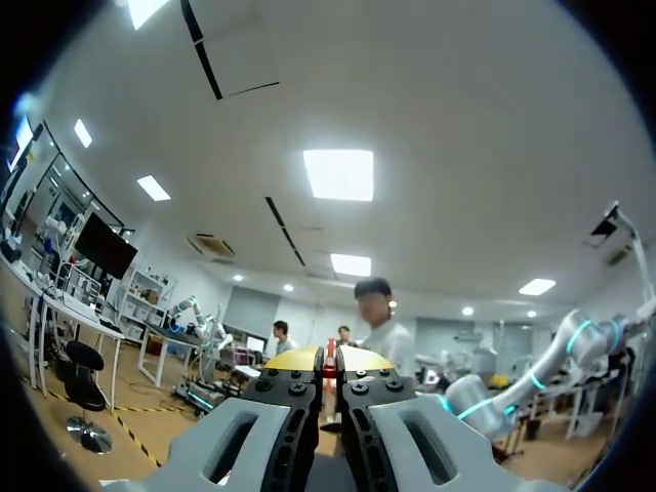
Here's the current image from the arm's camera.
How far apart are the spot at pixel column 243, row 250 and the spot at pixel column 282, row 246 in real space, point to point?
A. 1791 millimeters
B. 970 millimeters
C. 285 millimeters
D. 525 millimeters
B. 970 millimeters
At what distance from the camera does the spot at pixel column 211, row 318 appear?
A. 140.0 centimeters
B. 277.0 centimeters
B. 277.0 centimeters
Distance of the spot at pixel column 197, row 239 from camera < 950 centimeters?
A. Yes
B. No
A. Yes
